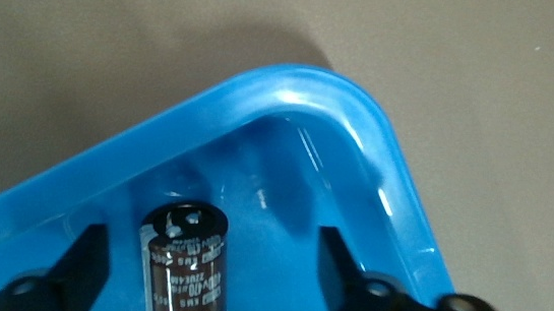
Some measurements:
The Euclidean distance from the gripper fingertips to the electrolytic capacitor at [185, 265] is 4.0 cm.
